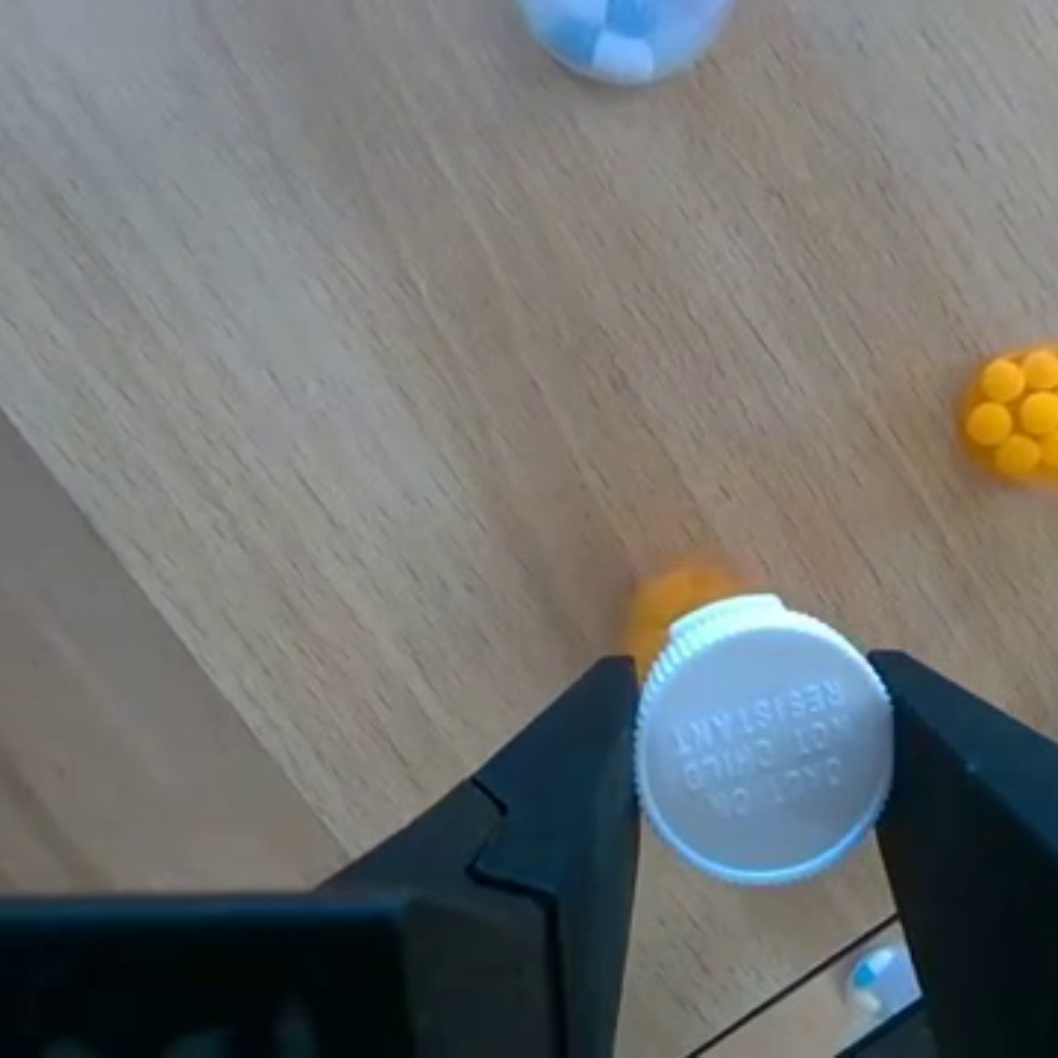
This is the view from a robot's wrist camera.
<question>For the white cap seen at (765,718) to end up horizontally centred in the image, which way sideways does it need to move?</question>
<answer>left</answer>
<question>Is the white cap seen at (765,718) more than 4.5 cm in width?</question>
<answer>nope</answer>
